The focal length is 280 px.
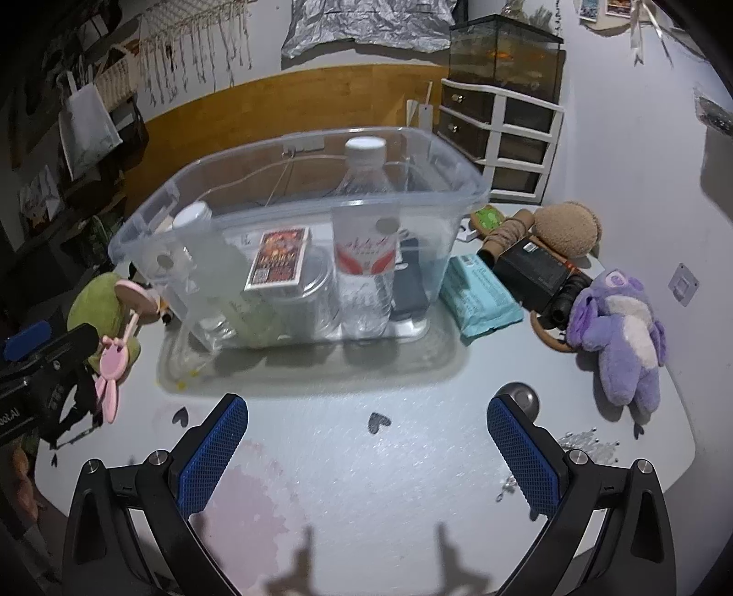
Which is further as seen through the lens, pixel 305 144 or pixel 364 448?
pixel 305 144

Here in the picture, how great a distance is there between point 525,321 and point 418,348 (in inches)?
6.82

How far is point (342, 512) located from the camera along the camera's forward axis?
228 millimetres

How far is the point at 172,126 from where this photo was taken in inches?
30.65

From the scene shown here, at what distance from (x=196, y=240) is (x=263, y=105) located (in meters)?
1.013

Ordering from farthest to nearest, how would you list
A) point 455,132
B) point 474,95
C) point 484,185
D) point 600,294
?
point 455,132 > point 474,95 > point 600,294 > point 484,185

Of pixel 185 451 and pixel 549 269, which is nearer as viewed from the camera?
pixel 185 451

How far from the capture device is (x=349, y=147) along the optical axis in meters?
0.192

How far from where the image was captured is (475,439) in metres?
0.272

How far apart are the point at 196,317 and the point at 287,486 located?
22.2cm

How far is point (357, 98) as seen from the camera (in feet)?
2.786

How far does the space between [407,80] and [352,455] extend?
3.861 feet

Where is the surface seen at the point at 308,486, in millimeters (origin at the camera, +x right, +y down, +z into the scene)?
(-63, 175, 246)

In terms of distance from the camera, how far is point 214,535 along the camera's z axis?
0.652 ft

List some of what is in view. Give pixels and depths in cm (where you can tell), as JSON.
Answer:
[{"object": "purple plush", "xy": [618, 330]}, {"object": "teal packet", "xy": [483, 298], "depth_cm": 36.5}, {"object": "small grey dome", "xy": [520, 396]}, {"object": "white table", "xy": [412, 458], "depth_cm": 26.4}, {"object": "red card pack", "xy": [277, 258]}]

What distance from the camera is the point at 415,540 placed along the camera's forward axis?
0.205 metres

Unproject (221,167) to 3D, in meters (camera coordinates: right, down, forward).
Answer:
(-0.238, -0.237, 0.363)

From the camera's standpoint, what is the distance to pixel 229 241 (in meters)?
0.215
